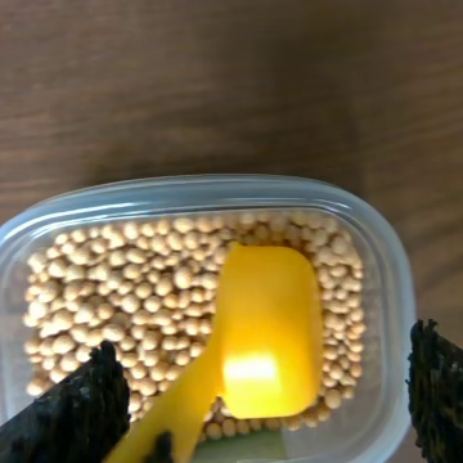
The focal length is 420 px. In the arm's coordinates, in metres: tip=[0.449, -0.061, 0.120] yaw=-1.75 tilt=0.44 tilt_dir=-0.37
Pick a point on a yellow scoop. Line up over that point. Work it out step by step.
Yellow scoop: pixel (255, 368)
Where the gripper would land: (239, 329)
Error right in the picture ~ 0.006 m
Error up in the picture ~ -0.014 m
Picture right, in the arm's axes = (cos(yaw), sin(yaw)) = (cos(-1.75), sin(-1.75)) = (-0.178, -0.984)
Picture up, in the arm's axes = (-sin(yaw), cos(yaw)) = (0.984, -0.178)
Move = error right * picture right + error up * picture up = 0.006 * (-0.178, -0.984) + (-0.014) * (0.984, -0.178) = (-0.015, -0.003) m
Goal = tip + move = (0.449, -0.061) + (-0.015, -0.003) = (0.434, -0.064) m
Distance to move = sqrt((-0.015)**2 + (-0.003)**2) = 0.015 m
Already lined up (within 0.02 m)? 0.015 < 0.02, so yes
